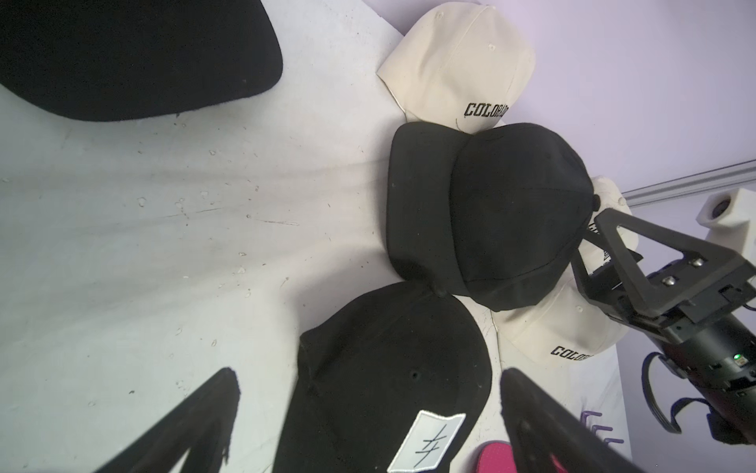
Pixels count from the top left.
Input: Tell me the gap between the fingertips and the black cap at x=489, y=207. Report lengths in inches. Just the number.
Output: 8.1
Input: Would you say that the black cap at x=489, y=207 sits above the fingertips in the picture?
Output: yes
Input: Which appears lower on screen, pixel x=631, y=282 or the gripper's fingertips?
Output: the gripper's fingertips
